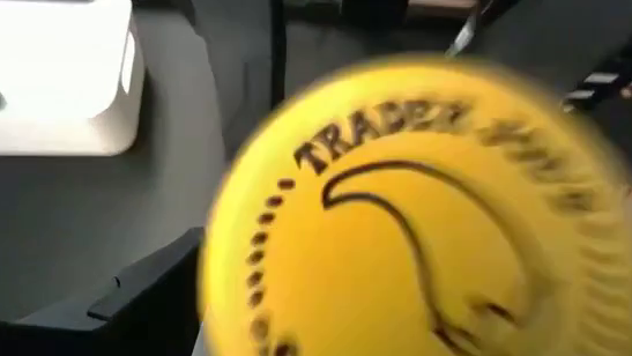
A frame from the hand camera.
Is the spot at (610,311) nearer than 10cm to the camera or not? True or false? True
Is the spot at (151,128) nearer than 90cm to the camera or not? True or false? True
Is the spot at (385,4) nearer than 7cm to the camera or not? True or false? False
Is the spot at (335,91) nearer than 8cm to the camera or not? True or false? True
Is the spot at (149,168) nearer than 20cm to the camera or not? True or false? False
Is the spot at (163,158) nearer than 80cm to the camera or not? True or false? True
